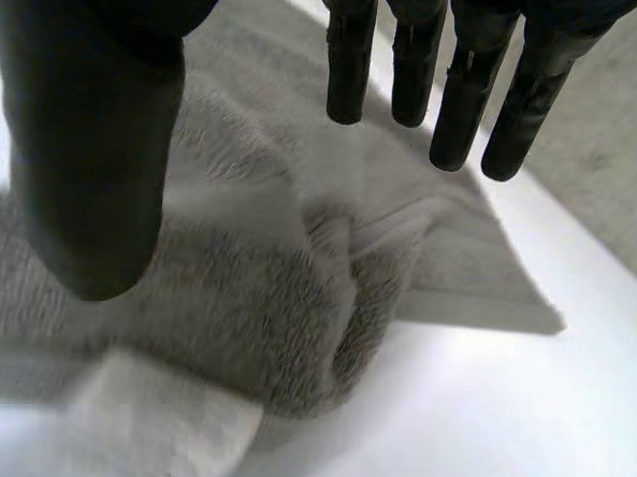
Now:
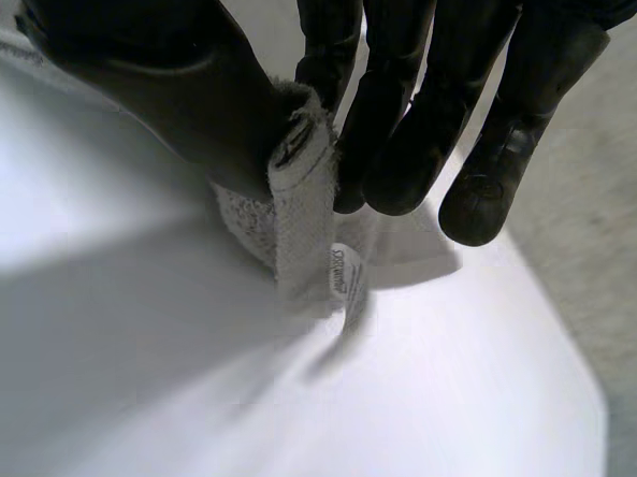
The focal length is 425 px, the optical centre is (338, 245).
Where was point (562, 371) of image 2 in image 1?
out of view
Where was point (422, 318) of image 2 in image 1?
[591, 372]
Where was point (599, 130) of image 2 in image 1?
out of view
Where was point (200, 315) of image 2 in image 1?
[380, 362]
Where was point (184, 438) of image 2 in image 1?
out of view
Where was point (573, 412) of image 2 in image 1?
out of view
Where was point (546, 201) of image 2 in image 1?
out of view
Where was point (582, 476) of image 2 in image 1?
out of view
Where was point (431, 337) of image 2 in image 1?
[608, 393]
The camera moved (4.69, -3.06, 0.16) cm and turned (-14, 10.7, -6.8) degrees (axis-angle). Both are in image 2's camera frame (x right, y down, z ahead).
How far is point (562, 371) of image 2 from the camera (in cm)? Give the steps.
Same point in image 1: out of view, so can't triangulate
Estimated depth ≈ 52.5 cm
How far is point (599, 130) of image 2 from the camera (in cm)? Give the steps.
Same point in image 1: out of view, so can't triangulate
Estimated depth ≈ 52.1 cm
